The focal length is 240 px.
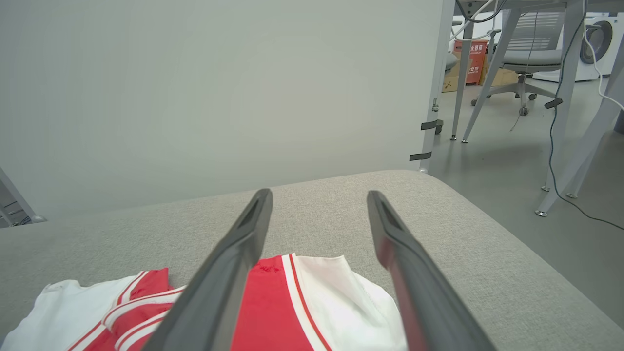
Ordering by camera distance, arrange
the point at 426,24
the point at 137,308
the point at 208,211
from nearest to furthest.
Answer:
the point at 137,308
the point at 208,211
the point at 426,24

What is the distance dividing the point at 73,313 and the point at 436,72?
79.0 cm

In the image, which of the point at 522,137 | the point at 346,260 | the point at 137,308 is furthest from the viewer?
the point at 522,137

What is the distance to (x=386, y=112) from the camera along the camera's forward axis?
639 mm

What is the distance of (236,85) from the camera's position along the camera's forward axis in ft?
1.87

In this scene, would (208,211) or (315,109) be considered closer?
(208,211)

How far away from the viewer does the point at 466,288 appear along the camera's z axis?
248mm

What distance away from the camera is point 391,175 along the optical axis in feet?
1.59

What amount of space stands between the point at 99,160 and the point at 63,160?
0.10 metres

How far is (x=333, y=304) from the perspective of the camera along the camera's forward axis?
9.39 inches

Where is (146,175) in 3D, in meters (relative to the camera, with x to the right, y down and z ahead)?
(-0.456, 0.003, 0.655)

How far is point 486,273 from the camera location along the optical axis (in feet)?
0.86

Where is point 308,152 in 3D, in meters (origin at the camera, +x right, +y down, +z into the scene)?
(-0.008, -0.060, 0.669)

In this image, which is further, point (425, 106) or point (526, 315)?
point (425, 106)

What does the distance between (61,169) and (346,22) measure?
0.83 metres

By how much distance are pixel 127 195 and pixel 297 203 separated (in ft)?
1.88

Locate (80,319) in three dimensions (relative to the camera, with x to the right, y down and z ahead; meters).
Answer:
(-0.239, 0.151, 0.234)

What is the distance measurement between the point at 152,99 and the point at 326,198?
0.49 m

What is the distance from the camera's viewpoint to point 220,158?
0.65 metres

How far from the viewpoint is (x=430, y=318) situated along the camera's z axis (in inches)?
2.34

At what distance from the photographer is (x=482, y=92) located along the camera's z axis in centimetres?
138.7

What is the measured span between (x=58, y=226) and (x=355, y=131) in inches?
25.97
